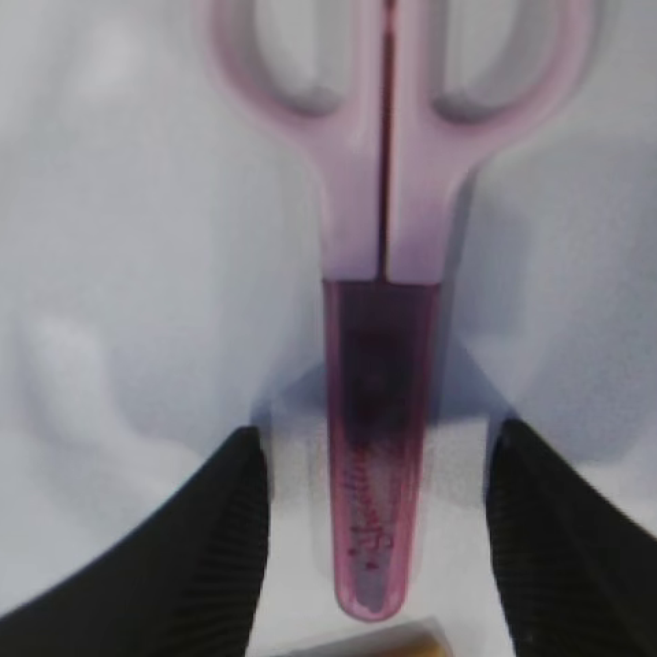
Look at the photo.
The depth of the sheath @ <379, 412> is 11.2 cm.
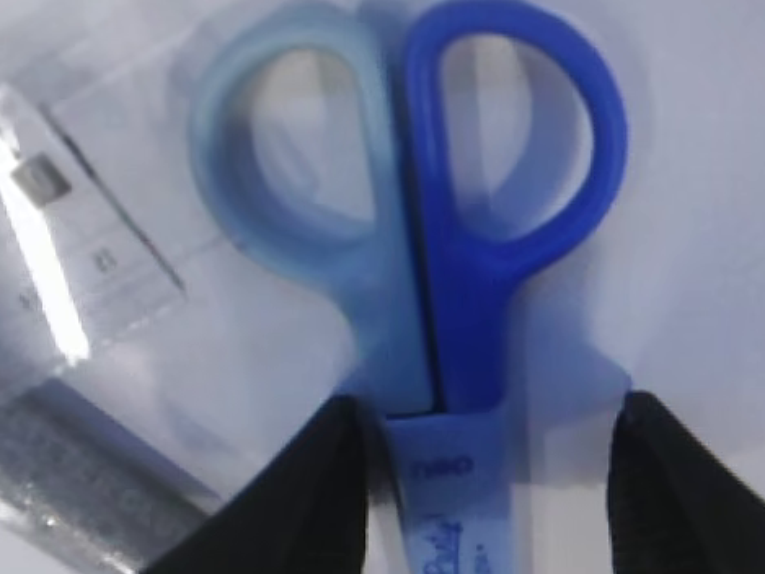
The depth of the blue scissors @ <441, 297> is 10.4 cm.
